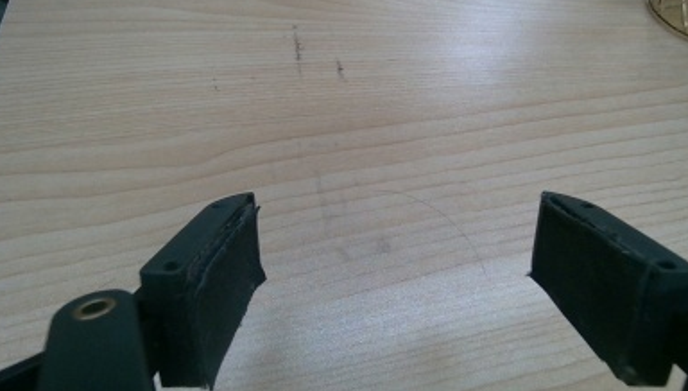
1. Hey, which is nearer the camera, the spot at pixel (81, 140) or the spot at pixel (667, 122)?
That's the spot at pixel (81, 140).
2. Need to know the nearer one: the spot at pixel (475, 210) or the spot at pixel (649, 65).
The spot at pixel (475, 210) is closer to the camera.
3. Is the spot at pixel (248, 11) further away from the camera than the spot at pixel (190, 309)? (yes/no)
yes
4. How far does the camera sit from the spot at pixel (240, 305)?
The spot at pixel (240, 305) sits about 3.4 in away.
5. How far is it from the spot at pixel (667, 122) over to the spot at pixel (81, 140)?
It's about 11.3 in.
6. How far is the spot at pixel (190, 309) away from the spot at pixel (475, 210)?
They're about 5.1 in apart.
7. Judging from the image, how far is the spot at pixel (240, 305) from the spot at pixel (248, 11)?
Roughly 7.5 in in a straight line.
